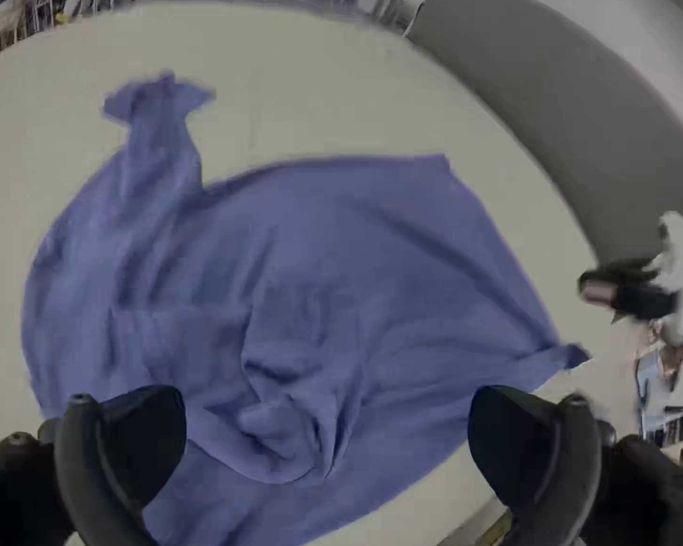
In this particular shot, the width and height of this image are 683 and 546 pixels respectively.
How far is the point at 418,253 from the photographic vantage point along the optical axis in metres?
0.243

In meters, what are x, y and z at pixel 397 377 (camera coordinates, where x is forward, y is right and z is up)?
(0.187, 0.042, -0.077)

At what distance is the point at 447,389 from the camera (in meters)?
0.189

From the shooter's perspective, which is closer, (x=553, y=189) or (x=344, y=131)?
(x=344, y=131)

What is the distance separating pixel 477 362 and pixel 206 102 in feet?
1.494

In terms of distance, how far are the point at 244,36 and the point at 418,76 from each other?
522 mm

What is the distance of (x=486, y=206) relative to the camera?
16.10 inches

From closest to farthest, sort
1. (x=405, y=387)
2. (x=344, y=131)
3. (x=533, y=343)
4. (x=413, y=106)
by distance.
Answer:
(x=405, y=387) < (x=533, y=343) < (x=344, y=131) < (x=413, y=106)

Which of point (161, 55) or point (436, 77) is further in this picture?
point (436, 77)

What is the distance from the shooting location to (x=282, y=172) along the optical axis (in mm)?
277

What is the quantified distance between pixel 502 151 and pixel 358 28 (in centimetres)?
84.3

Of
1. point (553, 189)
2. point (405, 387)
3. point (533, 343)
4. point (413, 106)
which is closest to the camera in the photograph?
point (405, 387)

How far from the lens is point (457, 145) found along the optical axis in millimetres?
487

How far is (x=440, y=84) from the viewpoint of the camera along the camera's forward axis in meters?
0.713

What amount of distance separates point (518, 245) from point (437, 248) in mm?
257

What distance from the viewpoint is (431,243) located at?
25.3cm

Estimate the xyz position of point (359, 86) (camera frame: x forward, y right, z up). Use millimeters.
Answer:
(463, 42, 382)

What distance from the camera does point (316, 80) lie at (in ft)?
1.363

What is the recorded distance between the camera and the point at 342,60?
20.49 inches

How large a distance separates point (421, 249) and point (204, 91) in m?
0.380

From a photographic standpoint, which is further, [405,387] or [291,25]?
[291,25]

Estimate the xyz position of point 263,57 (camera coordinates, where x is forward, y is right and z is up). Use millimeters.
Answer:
(407, -151, 431)

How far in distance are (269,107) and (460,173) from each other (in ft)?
1.108
